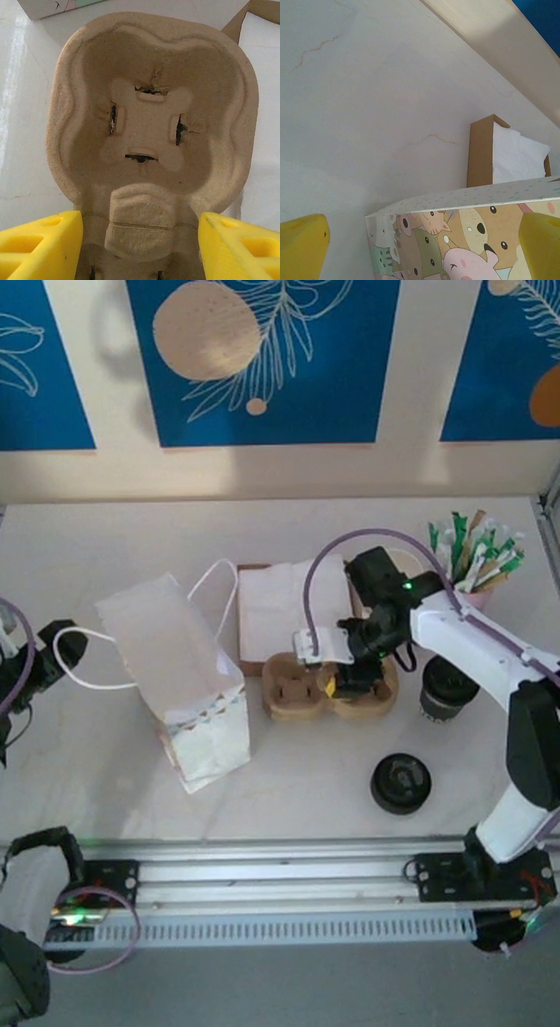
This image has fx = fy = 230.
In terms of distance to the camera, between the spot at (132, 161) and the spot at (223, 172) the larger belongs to the spot at (132, 161).
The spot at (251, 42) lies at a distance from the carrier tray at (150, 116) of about 9.0 cm.
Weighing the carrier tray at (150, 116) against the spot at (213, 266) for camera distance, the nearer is the spot at (213, 266).
